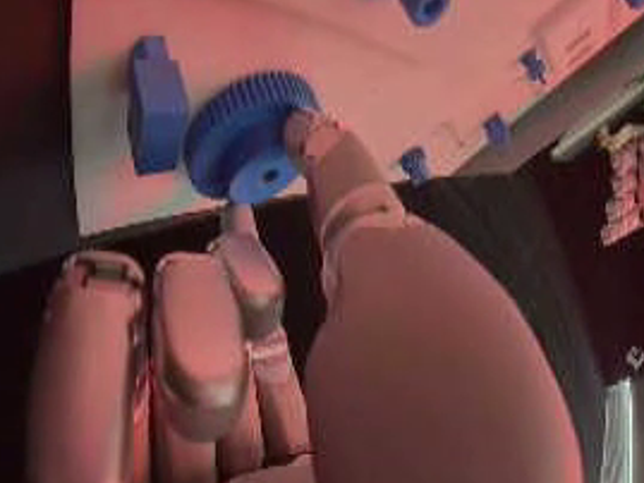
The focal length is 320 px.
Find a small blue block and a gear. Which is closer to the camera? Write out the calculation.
Small blue block: pixel (154, 104), depth ≈ 7.2 cm
Gear: pixel (250, 137), depth ≈ 11.6 cm
Depths: 7.2 < 11.6
Closer to the camera: small blue block
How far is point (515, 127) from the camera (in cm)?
33.7
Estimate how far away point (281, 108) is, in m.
0.115
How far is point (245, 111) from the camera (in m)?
0.110
